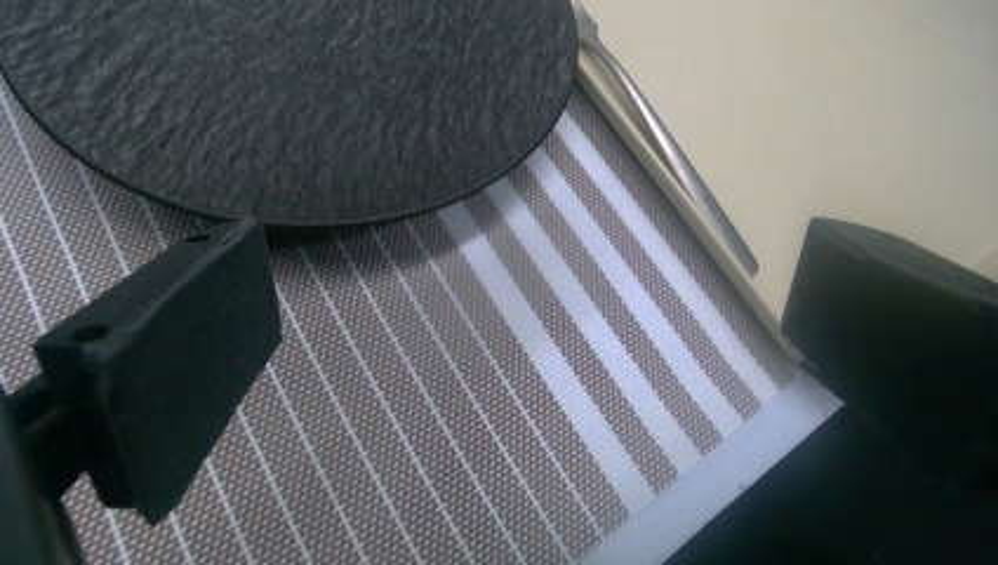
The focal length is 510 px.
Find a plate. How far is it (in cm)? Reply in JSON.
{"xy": [293, 95], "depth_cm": 18.6}
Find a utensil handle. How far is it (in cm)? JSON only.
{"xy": [672, 151], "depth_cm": 22.7}
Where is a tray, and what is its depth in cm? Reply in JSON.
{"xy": [824, 107], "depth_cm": 25.9}
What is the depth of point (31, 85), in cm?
15.9
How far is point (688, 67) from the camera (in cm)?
25.3
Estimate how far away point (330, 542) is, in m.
0.144
